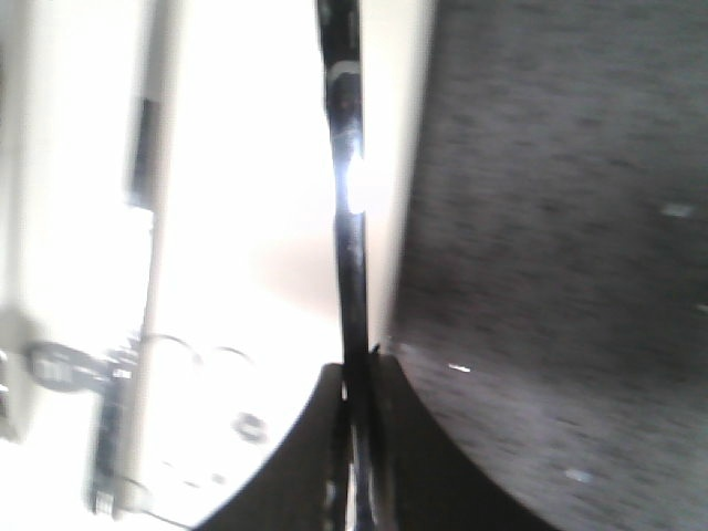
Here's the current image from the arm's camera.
The point at (49, 249) sits 19.4cm from the camera.
The point at (490, 471) appears at a camera distance of 18.5cm.
The distance from the camera to the point at (610, 215) is 16.9cm.
The depth of the point at (319, 287) is 18.3cm.
From where the picture was taken, the point at (586, 199) is about 16.9cm away.
The point at (332, 295) has a depth from the camera of 18.3cm.
Seen from the camera, the point at (21, 144) lies at a depth of 18.9cm.
